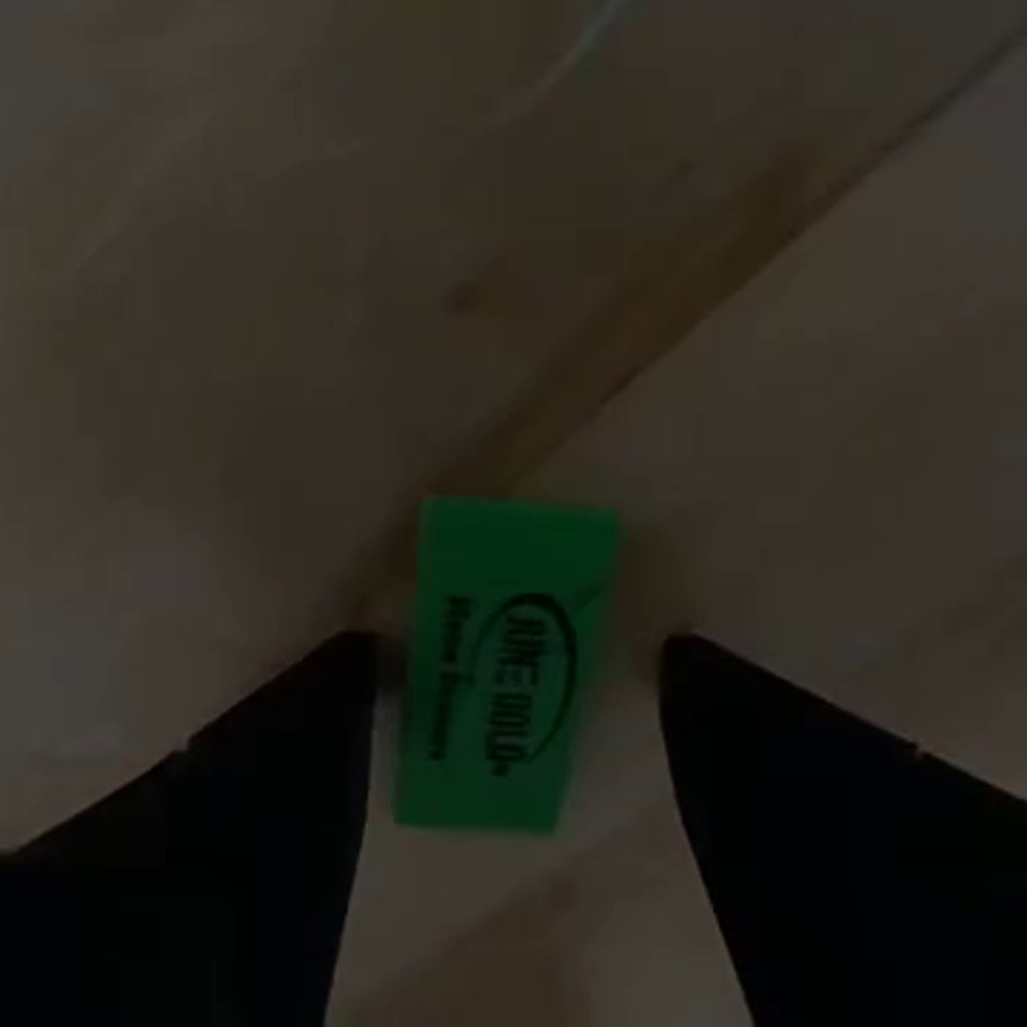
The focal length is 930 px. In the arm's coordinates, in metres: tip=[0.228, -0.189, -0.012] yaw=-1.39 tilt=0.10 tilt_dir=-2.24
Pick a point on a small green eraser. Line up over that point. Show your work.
Small green eraser: pixel (506, 663)
Where the gripper would land: (529, 678)
Error right in the image ≈ -0.003 m
Error up in the image ≈ 0.003 m
Image right, in the arm's axes = (cos(yaw), sin(yaw)) = (cos(-1.39), sin(-1.39)) = (0.180, -0.984)
Image up, in the arm's axes = (-sin(yaw), cos(yaw)) = (0.984, 0.180)
Move = error right × image right + error up × image up = -0.003 × (0.180, -0.984) + 0.003 × (0.984, 0.180) = (0.002, 0.003) m
Goal = tip + move = (0.228, -0.189) + (0.002, 0.003) = (0.230, -0.186) m
Length of the move = √(0.002² + 0.003²) = 0.004 m
Lined up before the move (within 0.02 m)? 0.004 < 0.02, so yes
